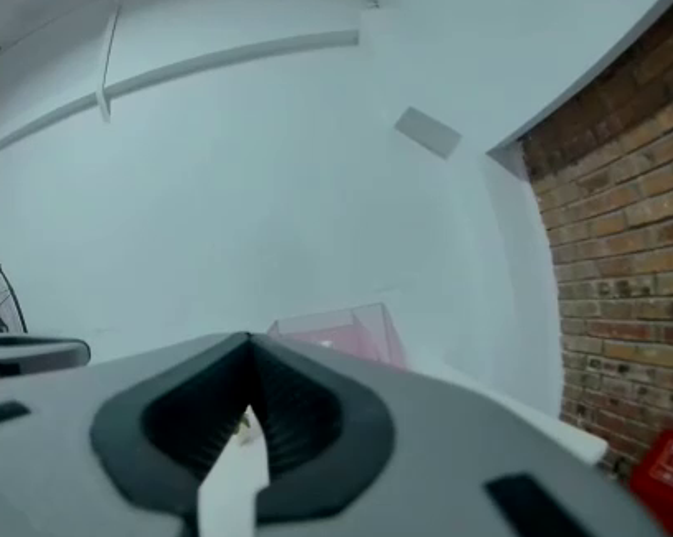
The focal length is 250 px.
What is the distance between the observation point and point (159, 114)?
2.292 feet

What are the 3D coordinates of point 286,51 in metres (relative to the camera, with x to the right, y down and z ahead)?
(-0.159, -0.914, 0.796)

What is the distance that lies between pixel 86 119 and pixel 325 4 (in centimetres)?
129.3

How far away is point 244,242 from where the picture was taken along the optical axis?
2.511 ft

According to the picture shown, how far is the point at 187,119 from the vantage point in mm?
724

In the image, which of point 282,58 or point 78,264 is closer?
point 78,264

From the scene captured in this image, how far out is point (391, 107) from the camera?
0.84m

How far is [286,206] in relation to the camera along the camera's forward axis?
0.79 metres

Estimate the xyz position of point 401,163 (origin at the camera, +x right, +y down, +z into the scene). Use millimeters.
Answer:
(248, -362, 861)

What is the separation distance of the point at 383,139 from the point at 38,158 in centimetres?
164.5

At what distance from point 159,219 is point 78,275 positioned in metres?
0.44

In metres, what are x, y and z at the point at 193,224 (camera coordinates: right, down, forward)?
(-0.476, -0.136, 0.734)

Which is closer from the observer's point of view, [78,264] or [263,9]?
[78,264]

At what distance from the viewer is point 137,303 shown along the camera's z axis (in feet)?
2.29

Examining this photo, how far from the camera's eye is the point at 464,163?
80.7cm

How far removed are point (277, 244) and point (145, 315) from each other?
53.0 centimetres

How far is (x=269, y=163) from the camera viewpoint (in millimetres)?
781

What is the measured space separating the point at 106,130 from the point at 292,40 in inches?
36.51

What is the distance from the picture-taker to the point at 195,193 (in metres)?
0.73

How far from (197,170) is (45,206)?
2.644 feet
